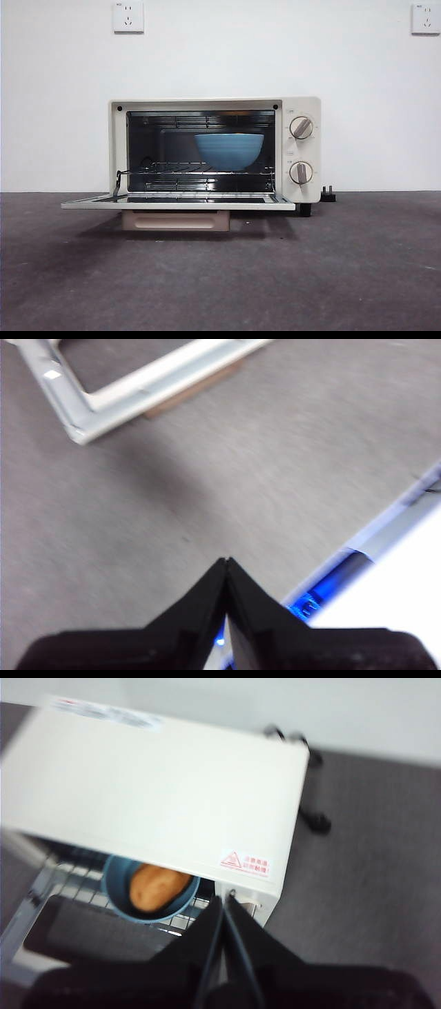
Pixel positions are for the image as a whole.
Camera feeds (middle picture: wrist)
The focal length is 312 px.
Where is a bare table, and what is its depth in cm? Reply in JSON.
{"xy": [206, 491], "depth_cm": 34.5}
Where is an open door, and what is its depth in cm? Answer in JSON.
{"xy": [103, 398], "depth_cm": 32.0}
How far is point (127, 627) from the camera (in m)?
0.306
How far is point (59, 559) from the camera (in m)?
0.322
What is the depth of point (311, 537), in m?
0.333
